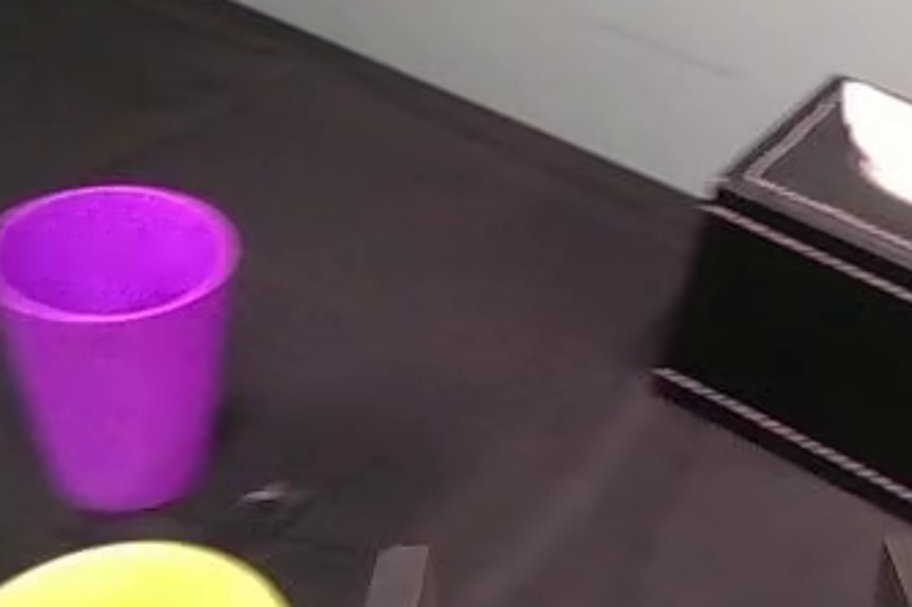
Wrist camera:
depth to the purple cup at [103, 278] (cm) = 33
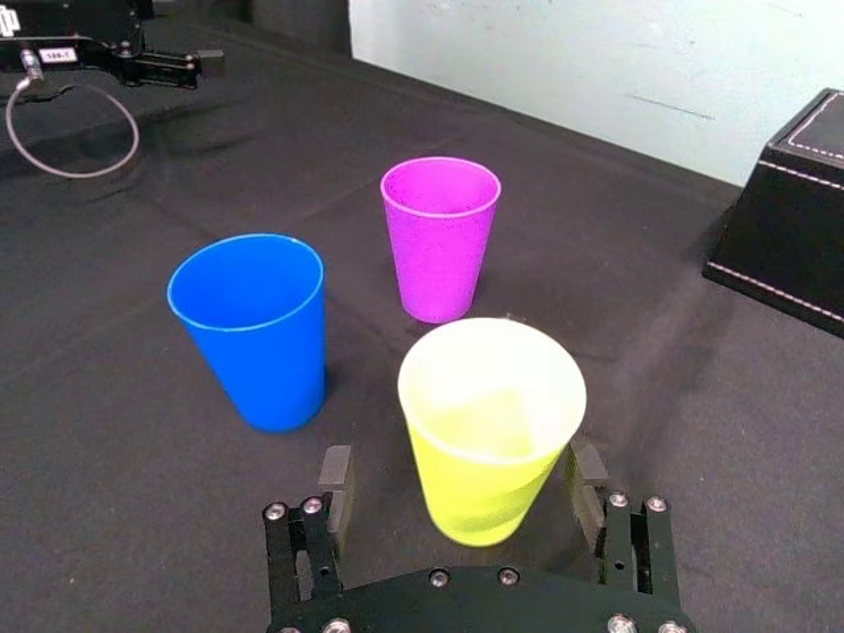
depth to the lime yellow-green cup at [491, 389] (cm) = 21
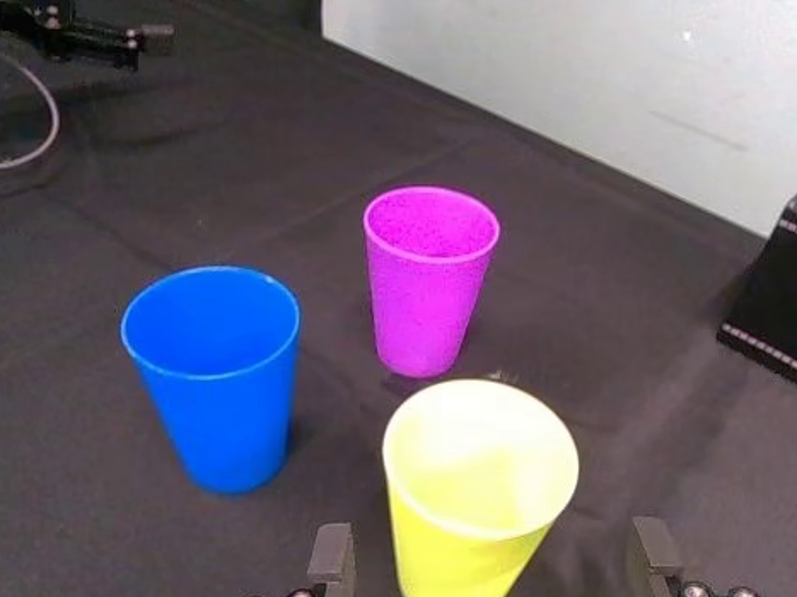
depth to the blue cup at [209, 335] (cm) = 29
